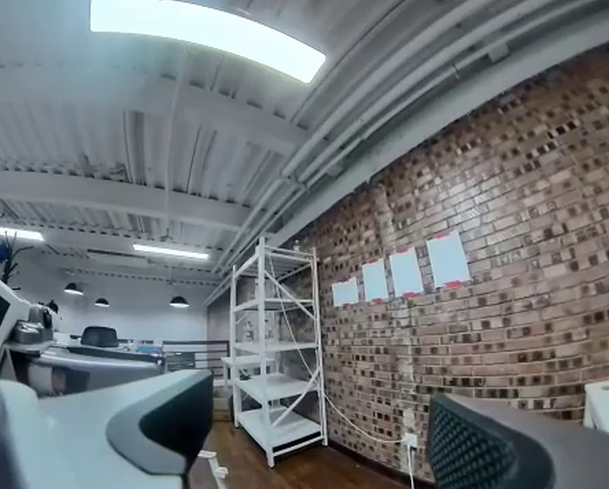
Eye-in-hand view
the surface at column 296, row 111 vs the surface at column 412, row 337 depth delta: 66 cm
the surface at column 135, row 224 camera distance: 322 cm
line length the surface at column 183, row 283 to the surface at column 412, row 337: 591 cm
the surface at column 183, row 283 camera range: 534 cm
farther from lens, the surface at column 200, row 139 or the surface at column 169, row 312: The surface at column 169, row 312
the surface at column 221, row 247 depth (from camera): 445 cm
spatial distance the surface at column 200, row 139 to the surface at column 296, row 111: 101 cm
